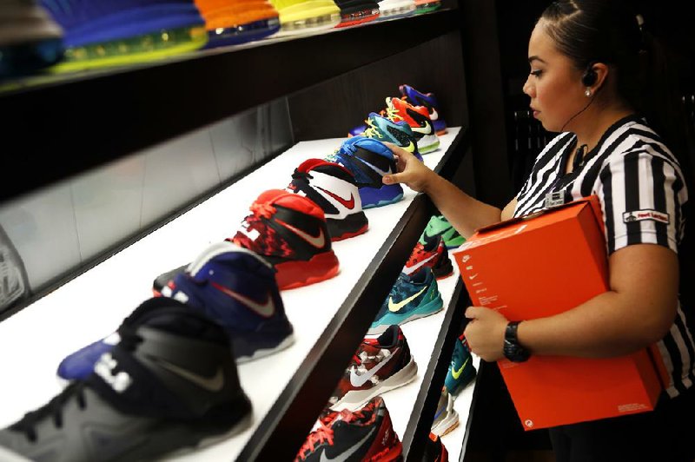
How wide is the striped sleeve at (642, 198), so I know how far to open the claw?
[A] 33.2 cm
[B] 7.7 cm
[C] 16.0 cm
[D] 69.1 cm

C

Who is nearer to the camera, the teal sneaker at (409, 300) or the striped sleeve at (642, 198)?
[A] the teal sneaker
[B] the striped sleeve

B

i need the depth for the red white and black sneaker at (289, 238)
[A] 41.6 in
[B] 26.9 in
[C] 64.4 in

C

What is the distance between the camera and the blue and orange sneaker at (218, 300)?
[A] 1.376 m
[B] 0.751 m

A

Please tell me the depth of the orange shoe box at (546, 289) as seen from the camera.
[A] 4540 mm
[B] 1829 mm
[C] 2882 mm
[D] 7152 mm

B

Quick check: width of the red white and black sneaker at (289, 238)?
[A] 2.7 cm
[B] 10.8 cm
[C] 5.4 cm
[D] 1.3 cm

B

